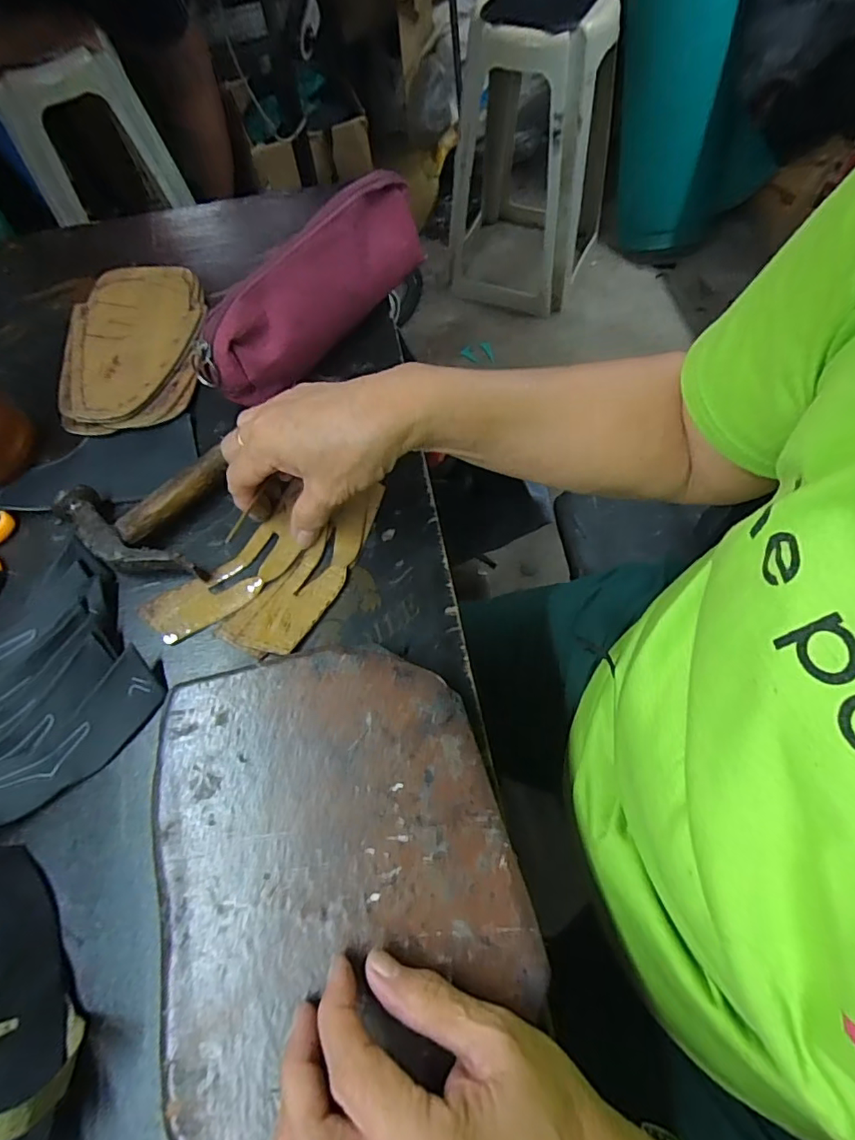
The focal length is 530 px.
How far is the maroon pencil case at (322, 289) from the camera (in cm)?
40.2
